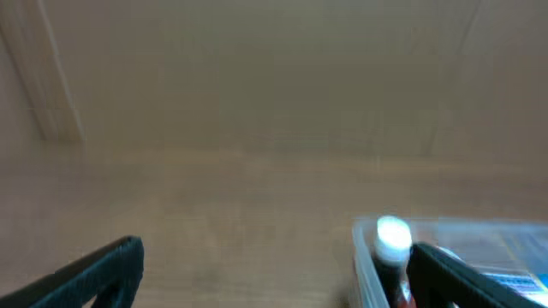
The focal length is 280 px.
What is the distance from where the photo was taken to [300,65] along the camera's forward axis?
22.03 inches

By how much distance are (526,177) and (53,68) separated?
1009 millimetres

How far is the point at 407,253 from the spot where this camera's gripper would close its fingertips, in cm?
19.3

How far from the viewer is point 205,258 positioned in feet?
1.174

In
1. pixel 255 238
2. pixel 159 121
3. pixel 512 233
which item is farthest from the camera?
pixel 159 121

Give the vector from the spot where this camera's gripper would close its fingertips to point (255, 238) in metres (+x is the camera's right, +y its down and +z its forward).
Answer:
(-0.028, 0.085, 0.299)

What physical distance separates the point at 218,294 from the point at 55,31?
1.904 ft

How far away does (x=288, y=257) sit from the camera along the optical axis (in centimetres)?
36.5

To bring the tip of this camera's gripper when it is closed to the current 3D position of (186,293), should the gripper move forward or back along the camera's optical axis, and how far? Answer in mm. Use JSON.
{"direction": "forward", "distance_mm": 216}

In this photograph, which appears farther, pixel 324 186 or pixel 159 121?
pixel 159 121

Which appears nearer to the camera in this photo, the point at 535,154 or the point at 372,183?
the point at 372,183

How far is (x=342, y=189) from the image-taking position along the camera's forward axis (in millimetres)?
515

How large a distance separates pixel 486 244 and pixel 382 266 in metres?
0.140

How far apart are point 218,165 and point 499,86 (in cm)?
61.4

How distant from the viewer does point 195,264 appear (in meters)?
0.349

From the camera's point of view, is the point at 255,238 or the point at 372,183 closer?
the point at 255,238

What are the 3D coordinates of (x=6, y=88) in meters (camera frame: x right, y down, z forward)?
(-0.548, -0.135, 0.561)

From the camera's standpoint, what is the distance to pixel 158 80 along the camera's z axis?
57.3 cm

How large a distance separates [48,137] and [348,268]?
701 mm

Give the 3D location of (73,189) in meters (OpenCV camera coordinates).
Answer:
(-0.355, 0.061, 0.483)

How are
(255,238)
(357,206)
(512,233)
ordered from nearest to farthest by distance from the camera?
1. (512,233)
2. (255,238)
3. (357,206)

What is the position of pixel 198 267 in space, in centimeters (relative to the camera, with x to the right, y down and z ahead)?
(-9.7, 14.1, 34.6)

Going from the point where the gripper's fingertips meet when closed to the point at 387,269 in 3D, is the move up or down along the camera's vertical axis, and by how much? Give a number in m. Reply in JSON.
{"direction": "down", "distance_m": 0.069}

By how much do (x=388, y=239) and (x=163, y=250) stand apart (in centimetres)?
28.3

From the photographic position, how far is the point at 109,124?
617mm

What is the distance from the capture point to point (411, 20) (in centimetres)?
52.4

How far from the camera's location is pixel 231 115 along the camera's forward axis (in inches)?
23.88
